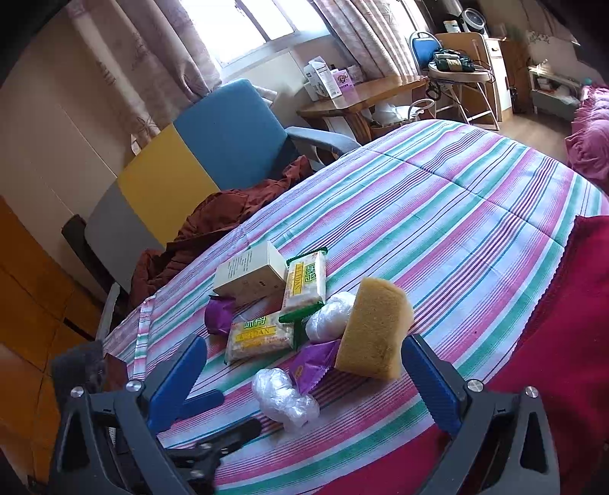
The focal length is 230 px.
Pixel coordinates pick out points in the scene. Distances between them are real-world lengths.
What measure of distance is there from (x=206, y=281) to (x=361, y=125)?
2.622 feet

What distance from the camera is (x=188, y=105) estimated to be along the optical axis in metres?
0.834

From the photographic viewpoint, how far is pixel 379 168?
0.403 m

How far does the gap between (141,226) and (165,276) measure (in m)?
0.527

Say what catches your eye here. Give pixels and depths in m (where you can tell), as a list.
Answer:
- yellow sponge [375,329]: 0.175 m
- dark red garment [228,217]: 0.602 m
- red cloth [552,362]
- cream box [249,274]: 0.305 m
- wooden side table [362,99]: 0.742 m
- striped tablecloth [438,213]: 0.274 m

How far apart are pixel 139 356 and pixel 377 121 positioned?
1203mm

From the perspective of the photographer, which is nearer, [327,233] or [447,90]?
[327,233]

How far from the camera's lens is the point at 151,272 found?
656 mm

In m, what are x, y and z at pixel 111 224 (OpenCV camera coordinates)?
(-0.936, -0.208, 0.851)

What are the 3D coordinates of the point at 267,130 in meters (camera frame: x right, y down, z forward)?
(-0.155, -0.583, 0.878)

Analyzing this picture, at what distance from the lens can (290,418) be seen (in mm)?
168

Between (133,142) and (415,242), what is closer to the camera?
(415,242)

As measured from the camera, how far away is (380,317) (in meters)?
0.177

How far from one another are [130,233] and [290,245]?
97.1 cm

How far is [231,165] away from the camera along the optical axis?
35.50 inches

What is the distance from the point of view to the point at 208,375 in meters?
0.285

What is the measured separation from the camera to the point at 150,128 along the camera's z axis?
0.842 m
